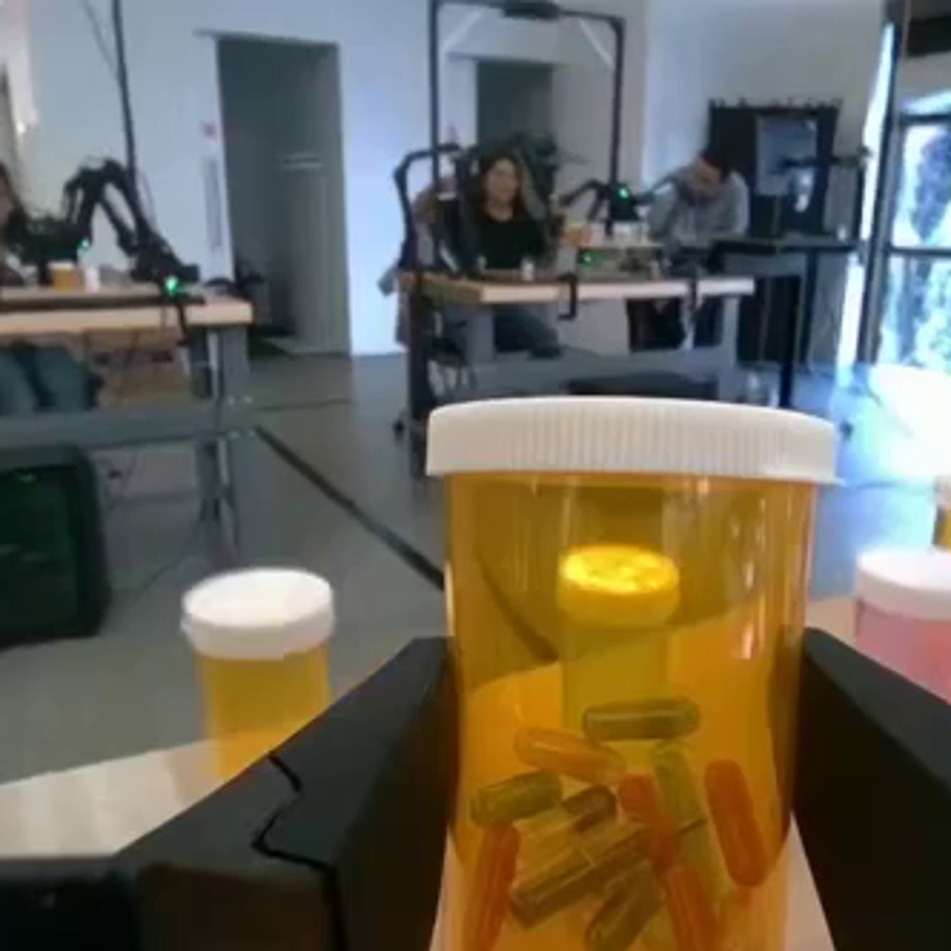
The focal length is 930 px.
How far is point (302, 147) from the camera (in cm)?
514.7
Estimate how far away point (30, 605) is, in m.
2.382
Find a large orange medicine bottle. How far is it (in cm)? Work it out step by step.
Position in the image: (620, 683)
Endpoints: (459, 710), (792, 710)
Apparent size = 792 - 459 = 333 px
Real size ~ 3.4 cm
Distance from the camera = focal length * real size / apparent size = 930 * 3.4 / 333 = 9.5 cm
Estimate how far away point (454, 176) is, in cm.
340.5
